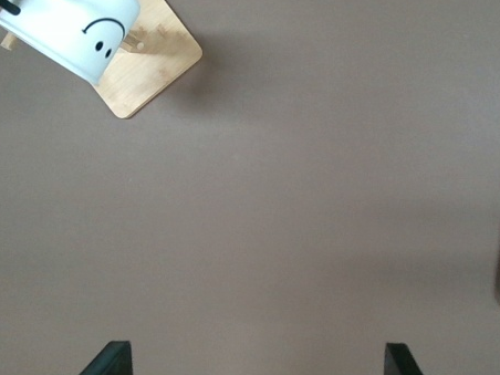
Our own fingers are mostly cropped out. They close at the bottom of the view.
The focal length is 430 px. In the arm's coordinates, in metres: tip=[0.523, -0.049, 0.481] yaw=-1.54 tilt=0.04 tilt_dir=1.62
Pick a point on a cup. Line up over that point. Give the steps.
Cup: pixel (79, 27)
Where the gripper would land: (291, 216)
Error right in the picture ≈ -0.161 m
Error up in the picture ≈ 0.192 m
Picture right, in the arm's axes = (cos(yaw), sin(yaw)) = (cos(-1.54), sin(-1.54)) = (0.031, -1.000)
Picture up, in the arm's axes = (-sin(yaw), cos(yaw)) = (1.000, 0.031)
Move = error right × picture right + error up × picture up = -0.161 × (0.031, -1.000) + 0.192 × (1.000, 0.031) = (0.187, 0.167) m
Goal = tip + move = (0.523, -0.049) + (0.187, 0.167) = (0.710, 0.118) m
Length of the move = √(0.187² + 0.167²) = 0.251 m
Lined up to begin with (within 0.02 m)? 0.251 ≥ 0.02, so no
